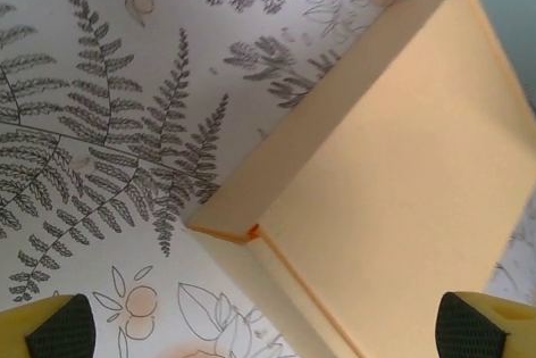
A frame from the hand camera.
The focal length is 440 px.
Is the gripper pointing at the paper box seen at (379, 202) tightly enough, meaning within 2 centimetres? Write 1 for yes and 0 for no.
0

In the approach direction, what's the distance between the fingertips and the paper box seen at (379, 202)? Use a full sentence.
Measured along the approach axis, the fingertips are short of the paper box seen at (379, 202) by 5.9 centimetres.

